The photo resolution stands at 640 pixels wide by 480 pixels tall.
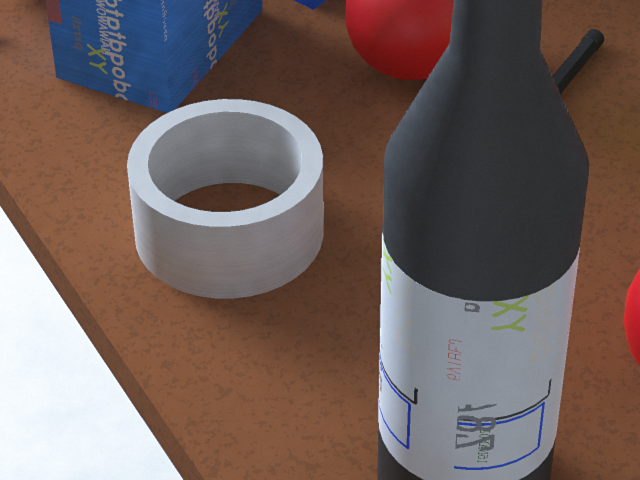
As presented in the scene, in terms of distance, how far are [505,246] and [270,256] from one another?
0.24 m

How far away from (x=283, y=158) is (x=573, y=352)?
7.08 inches

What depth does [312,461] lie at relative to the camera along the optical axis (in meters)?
0.79

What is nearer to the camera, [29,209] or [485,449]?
[485,449]

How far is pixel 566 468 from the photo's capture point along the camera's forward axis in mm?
790

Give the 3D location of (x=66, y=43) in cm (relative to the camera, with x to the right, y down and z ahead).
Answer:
(-14.0, -10.8, 97.6)

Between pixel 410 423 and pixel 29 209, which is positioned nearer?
pixel 410 423

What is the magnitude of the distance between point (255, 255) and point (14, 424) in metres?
1.19

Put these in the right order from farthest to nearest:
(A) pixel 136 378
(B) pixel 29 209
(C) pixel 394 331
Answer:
(B) pixel 29 209 > (A) pixel 136 378 > (C) pixel 394 331

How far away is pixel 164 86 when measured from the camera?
3.154ft

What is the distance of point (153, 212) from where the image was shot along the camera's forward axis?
0.85 meters

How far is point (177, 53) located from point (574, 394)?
293 millimetres

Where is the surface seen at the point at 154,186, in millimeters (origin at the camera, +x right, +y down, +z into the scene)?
(-80, -26, 858)

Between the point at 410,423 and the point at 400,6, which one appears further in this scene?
the point at 400,6

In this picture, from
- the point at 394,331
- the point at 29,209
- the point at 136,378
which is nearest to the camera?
the point at 394,331

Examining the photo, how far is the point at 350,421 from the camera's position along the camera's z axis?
0.81m

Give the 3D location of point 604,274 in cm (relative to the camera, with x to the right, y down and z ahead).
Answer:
(14.1, 1.7, 88.0)

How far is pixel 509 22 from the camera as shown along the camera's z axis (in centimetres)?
59.7

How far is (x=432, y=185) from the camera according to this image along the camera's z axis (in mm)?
633

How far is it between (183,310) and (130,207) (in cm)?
8.2

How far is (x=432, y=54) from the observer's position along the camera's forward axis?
95.7cm

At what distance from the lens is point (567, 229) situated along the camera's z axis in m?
0.65

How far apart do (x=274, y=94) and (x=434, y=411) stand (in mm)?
327
